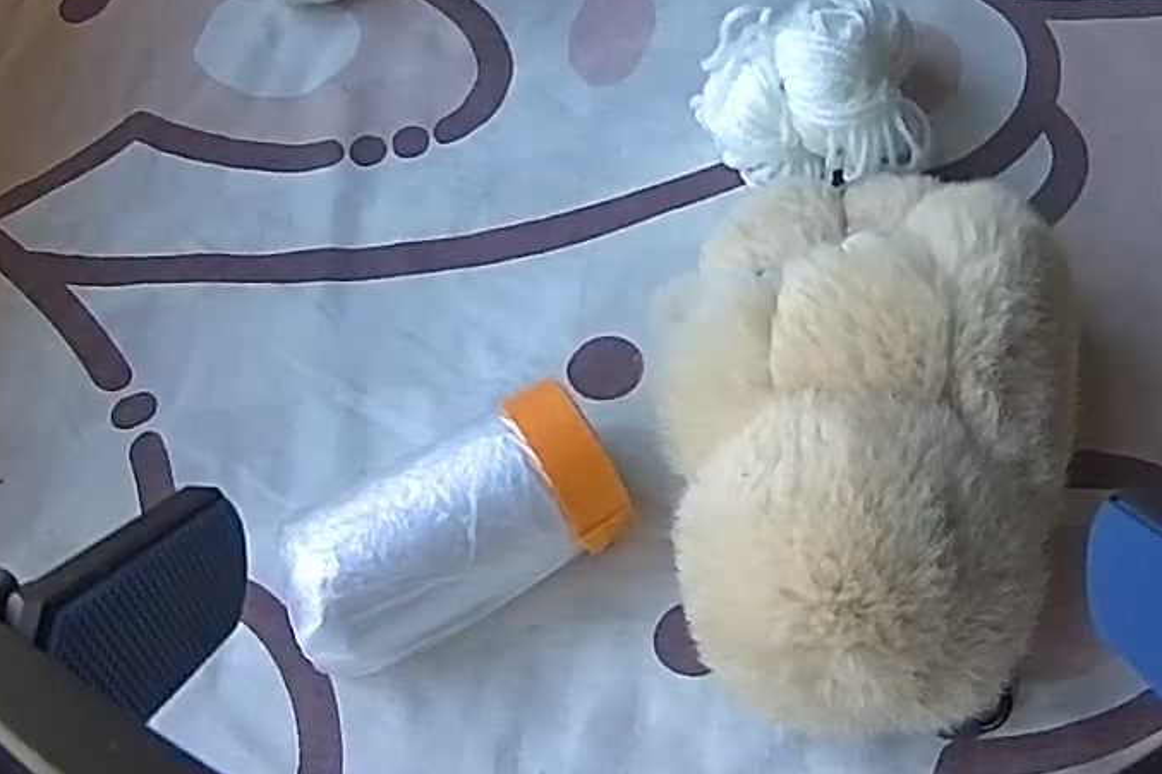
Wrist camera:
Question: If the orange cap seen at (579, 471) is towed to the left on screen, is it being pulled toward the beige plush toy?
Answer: No.

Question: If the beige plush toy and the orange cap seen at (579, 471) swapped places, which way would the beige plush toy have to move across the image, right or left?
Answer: Left.

